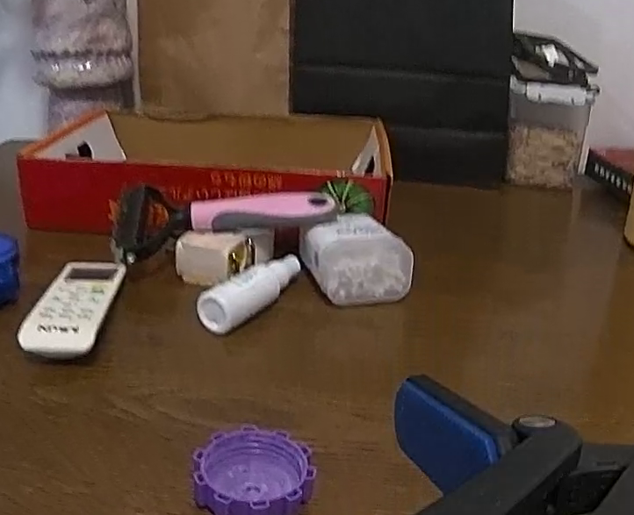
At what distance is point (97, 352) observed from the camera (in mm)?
388

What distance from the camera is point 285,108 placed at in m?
0.785

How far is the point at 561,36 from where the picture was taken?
0.797 metres

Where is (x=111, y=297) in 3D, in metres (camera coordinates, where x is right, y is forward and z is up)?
(-0.135, 0.418, -0.028)

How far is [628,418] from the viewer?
1.173 ft

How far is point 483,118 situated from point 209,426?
0.531m

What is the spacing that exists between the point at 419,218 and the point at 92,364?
1.222 ft

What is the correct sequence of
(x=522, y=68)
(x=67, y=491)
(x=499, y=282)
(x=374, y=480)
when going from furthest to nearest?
(x=522, y=68)
(x=499, y=282)
(x=374, y=480)
(x=67, y=491)

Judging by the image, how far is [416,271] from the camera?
532mm

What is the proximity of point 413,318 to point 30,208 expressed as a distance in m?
0.352

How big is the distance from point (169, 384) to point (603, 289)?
0.365m

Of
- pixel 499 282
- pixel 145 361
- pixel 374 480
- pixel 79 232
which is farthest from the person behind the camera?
pixel 79 232

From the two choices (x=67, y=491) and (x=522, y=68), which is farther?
(x=522, y=68)

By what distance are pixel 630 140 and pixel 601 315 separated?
1.564 feet

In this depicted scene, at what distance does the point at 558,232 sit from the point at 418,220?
0.479ft

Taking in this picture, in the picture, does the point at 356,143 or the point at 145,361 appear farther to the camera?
the point at 356,143

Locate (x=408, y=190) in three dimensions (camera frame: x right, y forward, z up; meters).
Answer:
(0.104, 0.729, 0.073)

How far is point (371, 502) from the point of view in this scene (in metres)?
0.292

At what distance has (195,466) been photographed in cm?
27.7

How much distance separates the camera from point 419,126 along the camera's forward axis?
2.436 feet

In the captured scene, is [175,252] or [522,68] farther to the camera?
[522,68]

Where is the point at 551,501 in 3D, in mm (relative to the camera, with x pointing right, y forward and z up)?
(35, 86, -35)

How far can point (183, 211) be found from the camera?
0.487 meters
